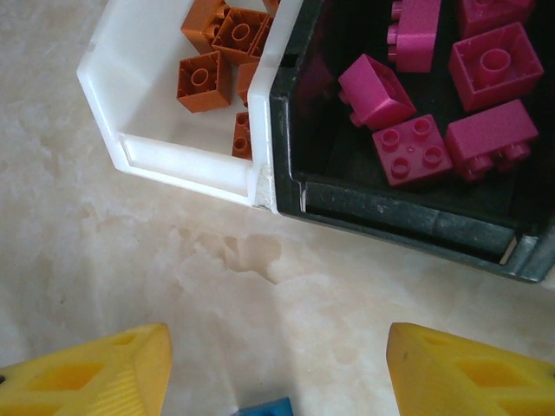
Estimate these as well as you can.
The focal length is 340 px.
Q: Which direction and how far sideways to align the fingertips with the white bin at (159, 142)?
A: Left by 7.0 cm.
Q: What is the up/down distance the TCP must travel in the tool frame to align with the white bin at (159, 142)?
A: Up by 2.2 cm.
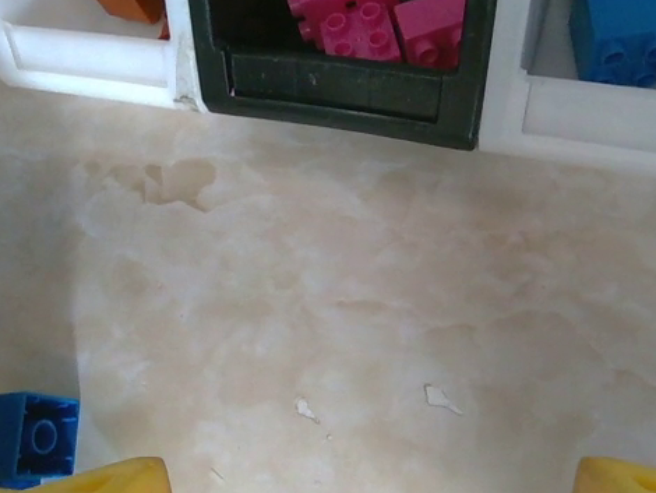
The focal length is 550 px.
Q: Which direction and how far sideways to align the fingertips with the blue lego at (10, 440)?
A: Left by 13.4 cm.
